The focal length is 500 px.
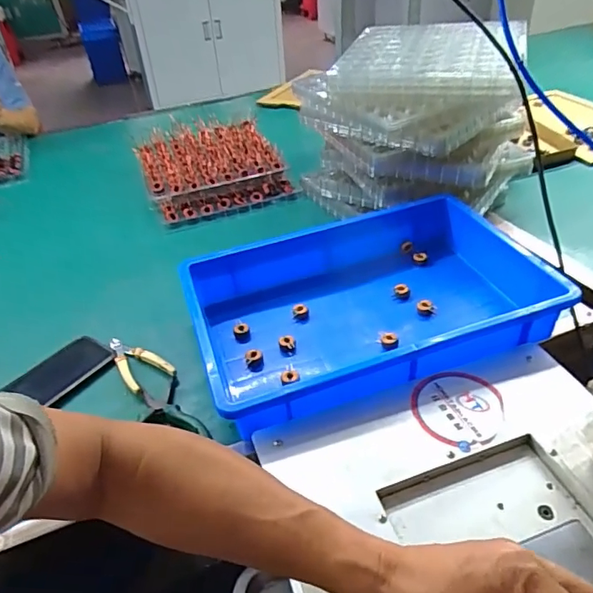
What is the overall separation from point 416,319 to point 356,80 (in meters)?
0.39

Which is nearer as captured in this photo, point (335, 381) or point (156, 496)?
point (156, 496)

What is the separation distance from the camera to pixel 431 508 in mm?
455

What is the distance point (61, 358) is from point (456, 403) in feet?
1.65

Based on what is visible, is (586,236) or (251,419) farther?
(586,236)

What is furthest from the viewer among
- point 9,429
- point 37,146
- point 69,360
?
point 37,146

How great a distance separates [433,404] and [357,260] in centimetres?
29.8

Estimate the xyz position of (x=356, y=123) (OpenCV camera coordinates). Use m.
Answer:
(0.095, -0.270, 0.781)

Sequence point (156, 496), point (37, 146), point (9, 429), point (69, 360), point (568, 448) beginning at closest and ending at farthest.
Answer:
point (9, 429) → point (156, 496) → point (568, 448) → point (69, 360) → point (37, 146)

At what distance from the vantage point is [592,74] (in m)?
1.37

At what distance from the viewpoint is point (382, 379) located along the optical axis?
535 millimetres

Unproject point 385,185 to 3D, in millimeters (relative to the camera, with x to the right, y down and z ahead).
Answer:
(148, -185, 830)

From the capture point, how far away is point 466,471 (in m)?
0.48

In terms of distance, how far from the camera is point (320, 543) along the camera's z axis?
1.045 ft

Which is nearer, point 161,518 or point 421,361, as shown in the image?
point 161,518

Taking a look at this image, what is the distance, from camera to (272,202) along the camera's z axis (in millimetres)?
981

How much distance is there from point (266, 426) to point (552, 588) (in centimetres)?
30.0

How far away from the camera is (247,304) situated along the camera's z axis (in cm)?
73.9

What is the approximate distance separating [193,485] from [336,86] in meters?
0.66

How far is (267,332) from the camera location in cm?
68.4

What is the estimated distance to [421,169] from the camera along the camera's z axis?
31.92 inches

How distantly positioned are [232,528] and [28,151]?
1.20 m

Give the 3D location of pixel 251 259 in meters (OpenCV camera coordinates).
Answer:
(-0.067, -0.055, 0.740)
